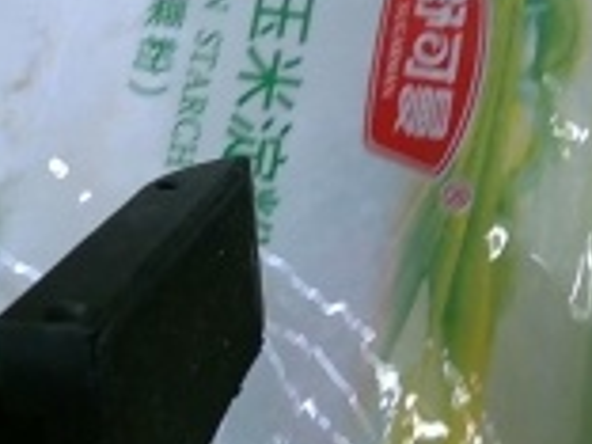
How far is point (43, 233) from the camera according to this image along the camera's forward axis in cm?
15.1

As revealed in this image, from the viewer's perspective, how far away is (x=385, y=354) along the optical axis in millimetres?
131

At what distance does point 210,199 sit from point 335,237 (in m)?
0.048

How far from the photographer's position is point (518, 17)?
0.405 ft

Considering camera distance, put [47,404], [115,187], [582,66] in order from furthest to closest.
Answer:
[115,187] > [582,66] > [47,404]

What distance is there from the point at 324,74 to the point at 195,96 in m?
0.022

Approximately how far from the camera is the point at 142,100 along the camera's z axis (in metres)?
0.144

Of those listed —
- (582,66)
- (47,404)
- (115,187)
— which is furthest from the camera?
(115,187)

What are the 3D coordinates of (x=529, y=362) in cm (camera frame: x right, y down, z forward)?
(3.6, 2.2, 12.4)

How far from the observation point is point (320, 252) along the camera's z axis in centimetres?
13.3

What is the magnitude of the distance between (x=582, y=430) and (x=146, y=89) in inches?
3.51

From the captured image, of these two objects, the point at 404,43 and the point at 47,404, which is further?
the point at 404,43

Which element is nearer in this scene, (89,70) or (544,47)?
(544,47)

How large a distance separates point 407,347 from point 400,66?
0.044 metres

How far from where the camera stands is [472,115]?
0.411 feet

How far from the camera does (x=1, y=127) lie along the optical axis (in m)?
0.153

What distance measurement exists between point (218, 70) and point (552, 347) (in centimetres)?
6.9

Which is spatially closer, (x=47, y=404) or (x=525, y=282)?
(x=47, y=404)

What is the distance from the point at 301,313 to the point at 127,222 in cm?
5.6

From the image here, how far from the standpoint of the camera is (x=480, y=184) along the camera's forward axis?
0.413ft

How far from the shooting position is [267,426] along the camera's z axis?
13.7 cm

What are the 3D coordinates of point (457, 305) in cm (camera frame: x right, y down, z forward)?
(2.5, 1.3, 12.8)

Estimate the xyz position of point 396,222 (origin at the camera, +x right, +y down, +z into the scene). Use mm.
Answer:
(16, 0, 130)
